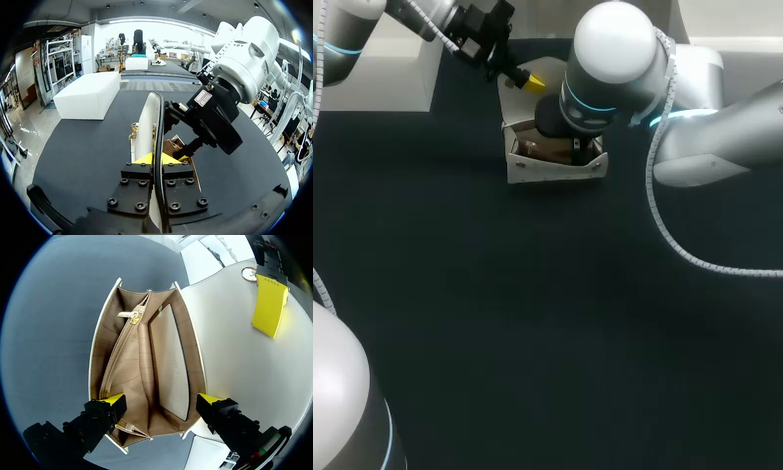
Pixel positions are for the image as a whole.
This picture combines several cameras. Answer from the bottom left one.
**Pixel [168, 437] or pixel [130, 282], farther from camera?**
Pixel [168, 437].

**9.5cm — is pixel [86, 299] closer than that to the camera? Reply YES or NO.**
NO.

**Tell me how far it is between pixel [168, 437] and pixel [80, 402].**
Roughly 24.9cm.

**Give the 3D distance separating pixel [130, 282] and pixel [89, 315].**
Roughly 12.9cm.

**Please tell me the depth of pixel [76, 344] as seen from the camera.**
Roughly 13.1cm.

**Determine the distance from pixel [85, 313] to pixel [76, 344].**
Roughly 5.9cm.

